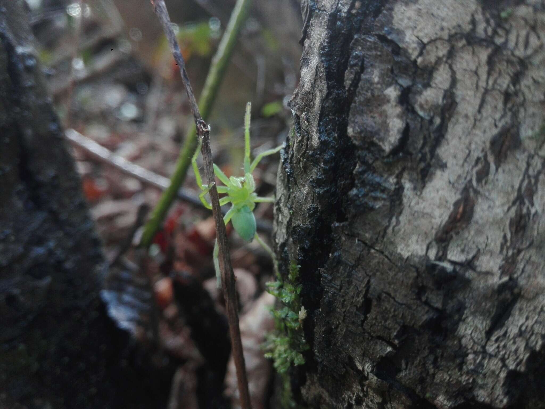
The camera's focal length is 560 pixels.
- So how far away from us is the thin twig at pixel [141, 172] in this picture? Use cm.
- around 17.0cm
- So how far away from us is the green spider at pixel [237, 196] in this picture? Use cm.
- around 10.9cm
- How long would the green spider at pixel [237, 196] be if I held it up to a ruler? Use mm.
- around 36mm
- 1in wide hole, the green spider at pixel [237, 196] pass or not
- yes
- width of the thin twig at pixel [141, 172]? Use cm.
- around 0.4cm
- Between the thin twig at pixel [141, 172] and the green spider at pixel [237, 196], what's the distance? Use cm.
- around 7.0cm
